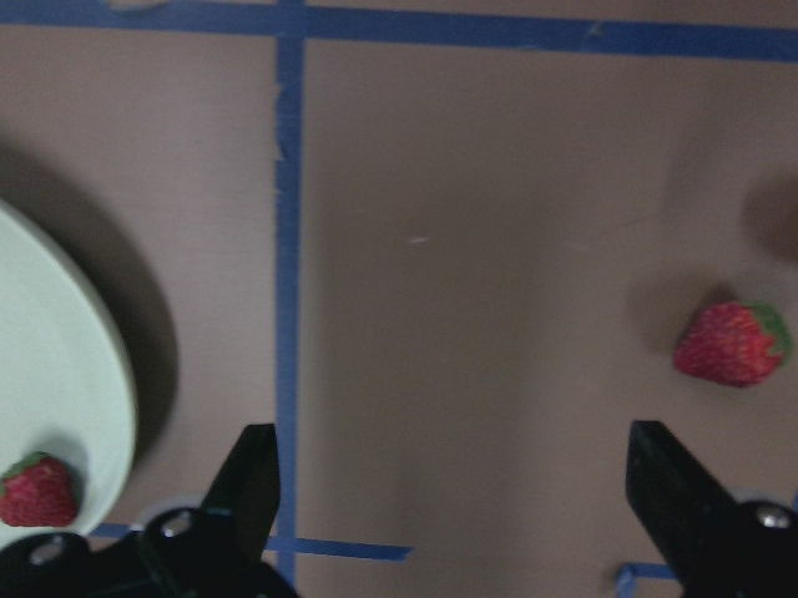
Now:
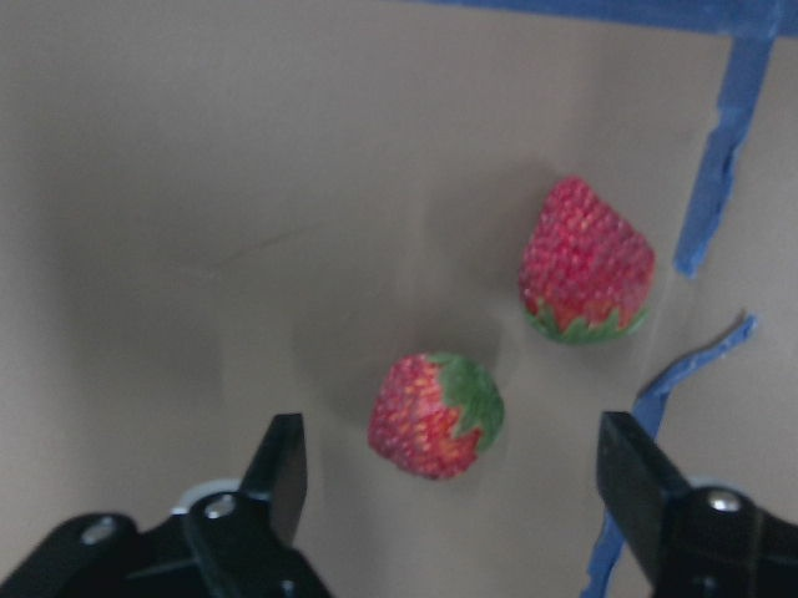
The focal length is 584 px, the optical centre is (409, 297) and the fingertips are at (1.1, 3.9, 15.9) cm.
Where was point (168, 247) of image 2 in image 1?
[559, 230]
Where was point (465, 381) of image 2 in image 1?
[775, 318]
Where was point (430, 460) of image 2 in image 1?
[746, 372]
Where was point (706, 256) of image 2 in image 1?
out of view
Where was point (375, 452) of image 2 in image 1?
[678, 370]
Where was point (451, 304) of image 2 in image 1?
[748, 266]
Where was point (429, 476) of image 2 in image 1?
[738, 384]
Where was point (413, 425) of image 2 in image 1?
[737, 347]
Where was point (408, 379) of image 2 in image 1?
[728, 317]
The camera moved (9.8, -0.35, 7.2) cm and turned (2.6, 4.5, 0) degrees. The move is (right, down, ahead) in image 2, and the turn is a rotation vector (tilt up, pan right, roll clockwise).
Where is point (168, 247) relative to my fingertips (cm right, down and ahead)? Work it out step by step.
Same point in image 1: (559, 230)
Lens distortion: small
With the camera's turn undone = (559, 230) rotated by (-2.6, -4.5, 0) degrees = (510, 258)
Disparity in x = 510 - 168 = 342 px
Pixels from centre = 510 - 409 = 101 px
Depth = (focal length * move right - pixels from centre * move ahead) / disparity = (584 * 9.8 - 101 * 7.2) / 342 = (5723.2 - 727.2) / 342 = 4996 / 342 = 14.6 cm
Right of the camera = (x - centre x) * depth / focal length = (168 - 409) * 14.6 / 584 = -6.0 cm
Down from the camera = (y - centre y) * depth / focal length = (247 - 297) * 14.6 / 584 = -1.2 cm
Offset = (right, down, depth) - fingertips = (-6.0, -1.2, 14.6) - (1.1, 3.9, 15.9) = (-7.1, -5.1, -1.3) cm
Between the fingers? no
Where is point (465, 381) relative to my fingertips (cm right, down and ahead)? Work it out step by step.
Same point in image 1: (775, 318)
Lens distortion: small
With the camera's turn undone = (775, 318) rotated by (-2.6, -4.5, 0) degrees = (715, 343)
Disparity in x = 715 - 465 = 250 px
Pixels from centre = 715 - 409 = 306 px
Depth = (focal length * move right - pixels from centre * move ahead) / disparity = (584 * 9.8 - 306 * 7.2) / 250 = (5723.2 - 2203.2) / 250 = 3520 / 250 = 14.1 cm
Right of the camera = (x - centre x) * depth / focal length = (465 - 409) * 14.1 / 584 = 1.4 cm
Down from the camera = (y - centre y) * depth / focal length = (381 - 297) * 14.1 / 584 = 2.0 cm
Offset = (right, down, depth) - fingertips = (1.4, 2.0, 14.1) - (1.1, 3.9, 15.9) = (0.3, -1.9, -1.8) cm
Between the fingers? no
